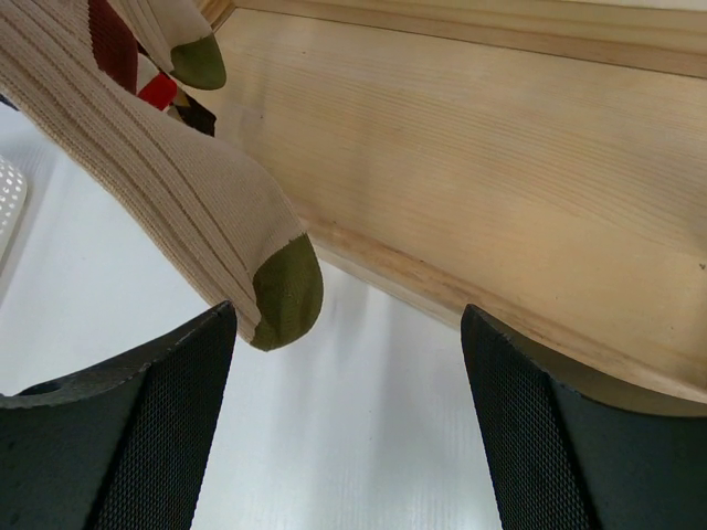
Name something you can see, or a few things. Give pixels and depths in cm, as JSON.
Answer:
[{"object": "cream sock", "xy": [167, 188], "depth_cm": 15.4}]

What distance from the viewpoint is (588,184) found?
270 millimetres

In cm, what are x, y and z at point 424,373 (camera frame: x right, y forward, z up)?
(4.2, 26.1, -6.6)

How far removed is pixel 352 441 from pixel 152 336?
0.620 ft

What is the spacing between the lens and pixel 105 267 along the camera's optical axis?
1.311 ft

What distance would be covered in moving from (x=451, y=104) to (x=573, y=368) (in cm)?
28.5

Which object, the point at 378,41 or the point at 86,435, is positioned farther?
the point at 378,41

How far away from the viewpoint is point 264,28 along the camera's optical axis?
0.466m

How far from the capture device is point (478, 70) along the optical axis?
0.339 m

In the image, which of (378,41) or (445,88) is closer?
(445,88)

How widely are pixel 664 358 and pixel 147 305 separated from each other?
0.362 metres

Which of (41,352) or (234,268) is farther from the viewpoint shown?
(41,352)

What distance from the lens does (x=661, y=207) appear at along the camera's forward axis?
0.250 metres

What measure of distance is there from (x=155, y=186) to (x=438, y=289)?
143mm

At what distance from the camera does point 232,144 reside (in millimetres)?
404

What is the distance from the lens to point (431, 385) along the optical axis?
25.7 cm

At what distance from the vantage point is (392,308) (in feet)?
0.938

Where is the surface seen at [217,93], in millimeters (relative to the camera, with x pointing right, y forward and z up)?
(-143, 446, 177)
